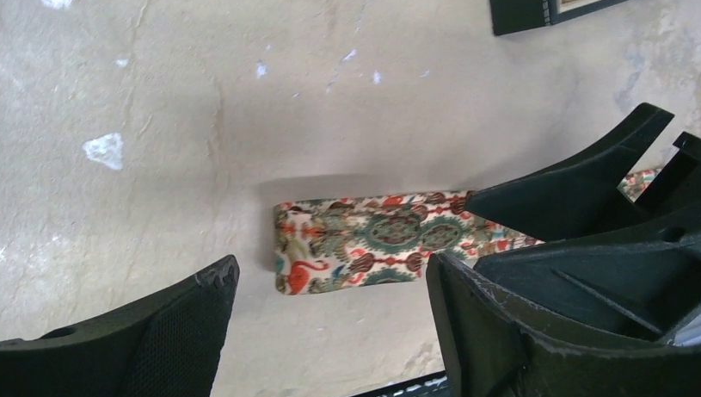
quick check: the spot at (162, 310) or the spot at (3, 251) closer to cam?
spot at (162, 310)
quick check: the spot at (559, 40) or the spot at (372, 56) closer to cam?
spot at (372, 56)
quick check: the spot at (536, 334) or the spot at (167, 229) closer to cam?
spot at (536, 334)
How much distance separates the camera from the spot at (573, 277)? Answer in inches. A rough figure will do.
7
